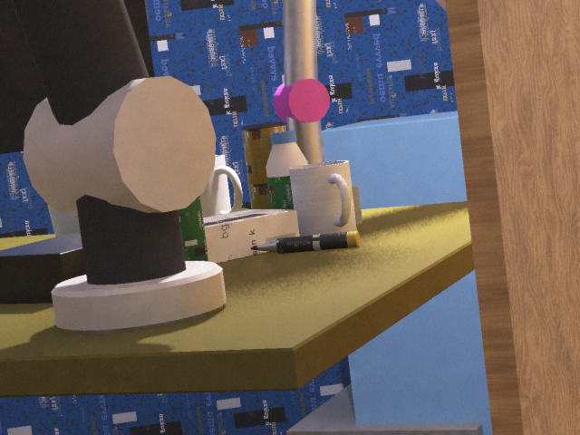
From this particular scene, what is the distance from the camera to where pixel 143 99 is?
1052mm

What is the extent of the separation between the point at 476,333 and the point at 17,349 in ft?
7.056

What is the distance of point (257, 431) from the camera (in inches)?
160.33

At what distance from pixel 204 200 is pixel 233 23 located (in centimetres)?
234.5

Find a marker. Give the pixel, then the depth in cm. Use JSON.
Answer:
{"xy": [312, 243], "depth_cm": 140.4}

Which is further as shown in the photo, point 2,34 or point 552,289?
point 2,34

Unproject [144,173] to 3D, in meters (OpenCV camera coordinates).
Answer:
(-0.114, -0.034, 1.051)

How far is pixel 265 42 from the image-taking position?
13.007ft

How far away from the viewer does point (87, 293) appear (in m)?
1.060

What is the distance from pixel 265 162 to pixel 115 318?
555 millimetres

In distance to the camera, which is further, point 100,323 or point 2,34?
point 2,34

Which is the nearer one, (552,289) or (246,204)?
(552,289)

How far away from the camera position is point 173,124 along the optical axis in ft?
3.523

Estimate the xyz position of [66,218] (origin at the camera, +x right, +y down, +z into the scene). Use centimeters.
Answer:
(-27.2, 0.2, 163.1)

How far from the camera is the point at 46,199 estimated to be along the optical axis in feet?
3.682

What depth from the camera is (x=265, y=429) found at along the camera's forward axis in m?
4.073

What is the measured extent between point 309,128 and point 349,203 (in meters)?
0.228

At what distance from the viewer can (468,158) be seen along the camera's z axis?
83.5cm
